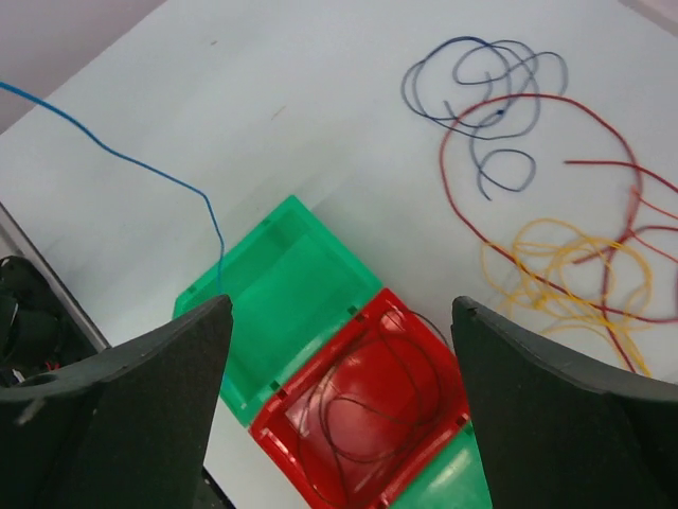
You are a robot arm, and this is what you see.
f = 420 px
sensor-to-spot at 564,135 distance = 45.8 centimetres
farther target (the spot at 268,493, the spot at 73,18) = the spot at 73,18
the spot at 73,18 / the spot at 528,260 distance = 63.2 centimetres
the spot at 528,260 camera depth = 42.5 centimetres
